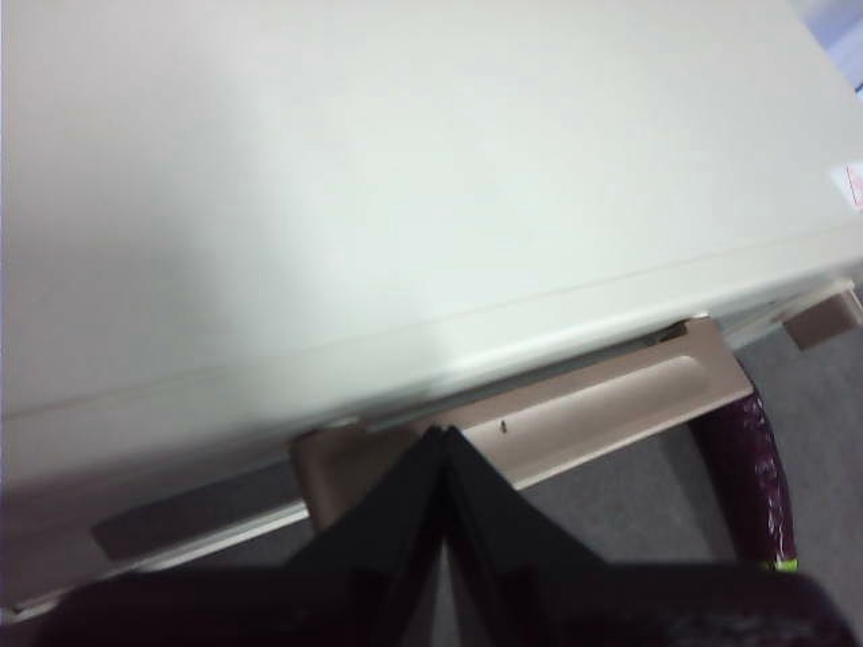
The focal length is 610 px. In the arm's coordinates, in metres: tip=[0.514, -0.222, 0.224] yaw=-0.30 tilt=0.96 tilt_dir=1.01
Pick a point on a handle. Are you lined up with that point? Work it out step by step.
Handle: at (593, 406)
Going straight down, the gripper lands at: (446, 471)
Offset right in the picture ≈ 0.043 m
Offset up in the picture ≈ 0.024 m
Picture right, in the arm's axes = (cos(yaw), sin(yaw)) = (cos(-0.30), sin(-0.30)) = (0.955, -0.296)
Picture up, in the arm's axes = (-sin(yaw), cos(yaw)) = (0.296, 0.955)
Move = offset right · picture right + offset up · picture up = 0.043 · (0.955, -0.296) + 0.024 · (0.296, 0.955) = (0.048, 0.010) m
Target = tip + move = (0.514, -0.222) + (0.048, 0.010) = (0.562, -0.212) m
Distance to move = √(0.048² + 0.010²) = 0.049 m
Lined up (within 0.02 m)? 0.049 ≥ 0.02, so no
